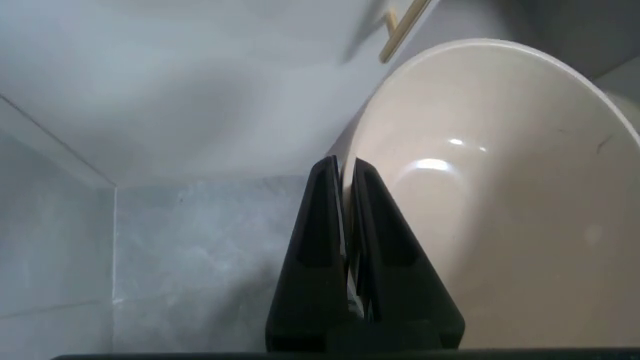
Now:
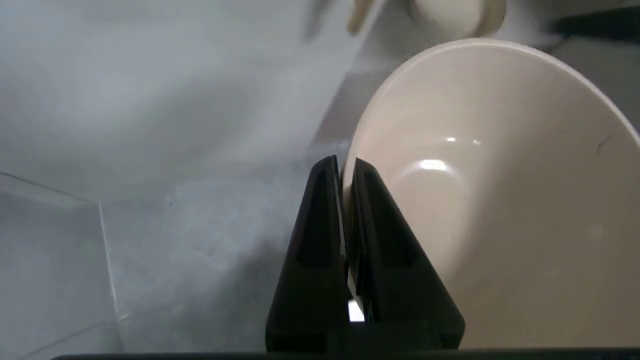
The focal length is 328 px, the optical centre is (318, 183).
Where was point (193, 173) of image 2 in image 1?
[213, 170]
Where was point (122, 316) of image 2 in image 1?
[118, 299]
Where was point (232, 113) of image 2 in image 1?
[267, 116]
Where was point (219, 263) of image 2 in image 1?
[218, 262]
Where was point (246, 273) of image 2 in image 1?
[242, 276]
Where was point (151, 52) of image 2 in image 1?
[226, 50]
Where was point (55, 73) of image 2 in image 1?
[151, 54]
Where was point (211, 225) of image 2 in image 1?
[216, 225]
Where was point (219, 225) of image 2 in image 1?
[224, 226]
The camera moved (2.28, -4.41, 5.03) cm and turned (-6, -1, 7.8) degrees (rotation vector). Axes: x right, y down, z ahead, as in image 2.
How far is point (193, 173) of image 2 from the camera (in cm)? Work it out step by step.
In image 1: (213, 170)
Lens distortion: small
Without the rotation = (213, 170) rotated by (6, 1, -7.8) degrees = (215, 150)
Shift in y = 150 - 173 = -23 px
Pixels from centre = 150 - 183 = -33 px
Depth = (focal length × move down - pixels from centre × move ahead) / shift = (328 × (-4.41) - (-33) × 5.03) / (-23) = (-1446.48 - (-165.99)) / (-23) = -1280.49 / (-23) = 55.7 cm
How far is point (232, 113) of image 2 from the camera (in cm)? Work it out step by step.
In image 1: (267, 116)
Lens distortion: small
Without the rotation = (267, 116) rotated by (6, 1, -7.8) degrees = (260, 87)
Shift in x = 260 - 232 = 28 px
Pixels from centre = 260 - 318 = -58 px
Depth = (focal length × move right - pixels from centre × move ahead) / shift = (328 × 2.28 - (-58) × 5.03) / 28 = (747.84 - (-291.74)) / 28 = 1039.58 / 28 = 37.1 cm
